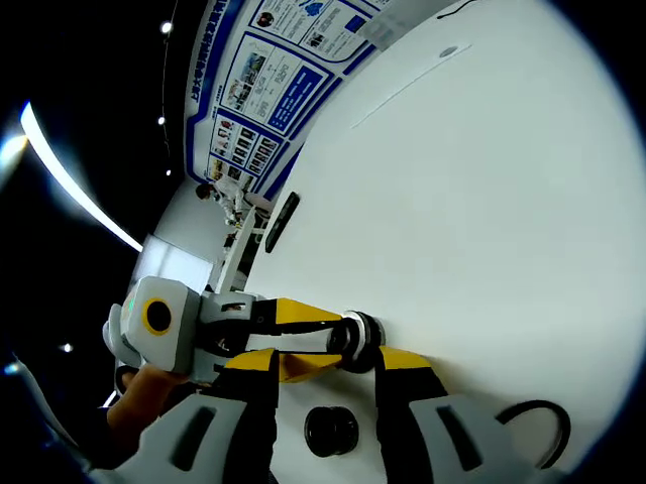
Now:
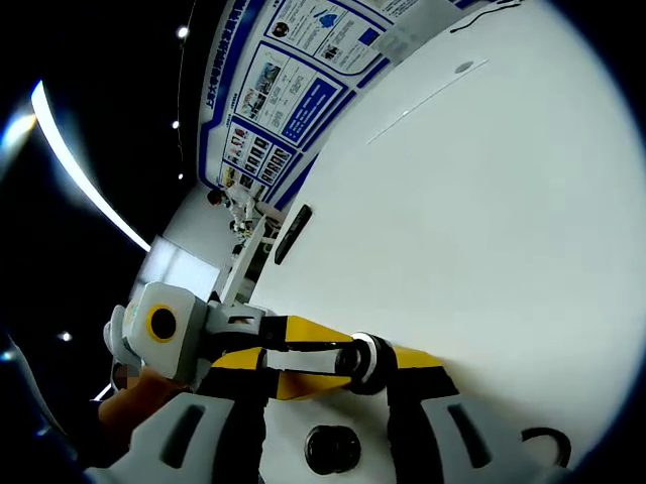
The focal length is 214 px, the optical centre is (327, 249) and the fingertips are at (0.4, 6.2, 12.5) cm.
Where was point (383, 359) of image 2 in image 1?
[371, 335]
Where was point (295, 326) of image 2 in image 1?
[284, 307]
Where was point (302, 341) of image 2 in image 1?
[292, 322]
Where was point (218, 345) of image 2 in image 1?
[213, 334]
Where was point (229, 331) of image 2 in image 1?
[223, 319]
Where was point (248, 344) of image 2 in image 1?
[243, 331]
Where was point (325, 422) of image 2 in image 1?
[321, 404]
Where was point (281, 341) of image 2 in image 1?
[272, 324]
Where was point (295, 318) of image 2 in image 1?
[284, 300]
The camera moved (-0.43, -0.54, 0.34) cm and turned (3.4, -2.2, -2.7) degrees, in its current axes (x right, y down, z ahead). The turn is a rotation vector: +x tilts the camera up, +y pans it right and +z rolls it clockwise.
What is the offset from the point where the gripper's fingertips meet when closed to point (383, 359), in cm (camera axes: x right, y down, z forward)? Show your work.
Match in image 1: (371, 335)
Lens distortion: too large to triangulate
Depth by eye ≈ 11.5 cm
Right of the camera ≈ 3.4 cm
Down from the camera ≈ 6.7 cm
From the fingertips = (right, down, depth) - fingertips = (3.4, 6.7, 11.5) - (0.4, 6.2, 12.5) = (3.0, 0.5, -1.0) cm
Between the fingers? maybe
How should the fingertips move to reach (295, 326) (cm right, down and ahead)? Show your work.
Match in image 1: (284, 307)
Lens distortion: small
Without the rotation = (284, 307) rotated by (-3.4, 2.2, 2.7) degrees = (289, 318)
Shift in y = 318 - 326 = -8 px, too small to triangulate
Depth by eye ≈ 14.2 cm
Right of the camera ≈ -2.2 cm
Down from the camera ≈ 5.4 cm
From the fingertips = (right, down, depth) - fingertips = (-2.2, 5.4, 14.2) - (0.4, 6.2, 12.5) = (-2.6, -0.8, 1.7) cm
Between the fingers? no
